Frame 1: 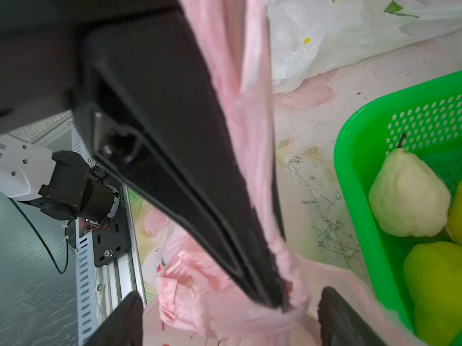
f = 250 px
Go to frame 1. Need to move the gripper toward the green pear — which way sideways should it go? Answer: right
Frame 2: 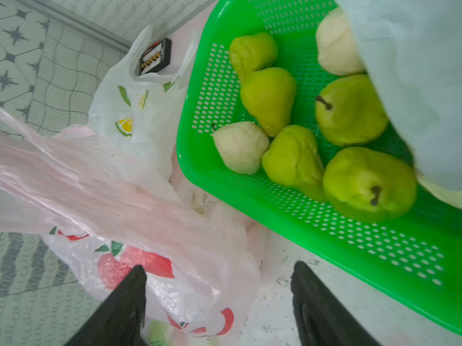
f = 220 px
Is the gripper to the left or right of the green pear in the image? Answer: left
